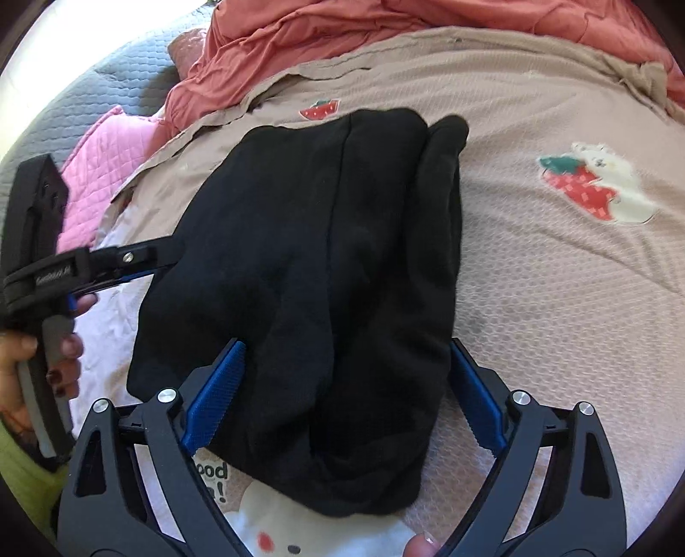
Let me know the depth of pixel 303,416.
The camera is separated from pixel 303,416 by 3.5 inches.
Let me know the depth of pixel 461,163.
The camera is separated from pixel 461,163 by 6.5 inches.
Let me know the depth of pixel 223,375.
The camera is separated from pixel 223,375 by 3.5 inches.
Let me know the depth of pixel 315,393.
The camera is separated from pixel 315,393 by 3.6 inches.
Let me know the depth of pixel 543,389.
The camera is separated from pixel 543,389 by 3.3 inches.
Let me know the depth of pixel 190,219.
The camera is separated from pixel 190,219 by 6.4 inches.
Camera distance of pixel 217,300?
Looking through the camera, pixel 217,300 is about 4.8 inches away.
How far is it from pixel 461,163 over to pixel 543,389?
Going straight from pixel 461,163 to pixel 543,389 covers 6.1 inches.
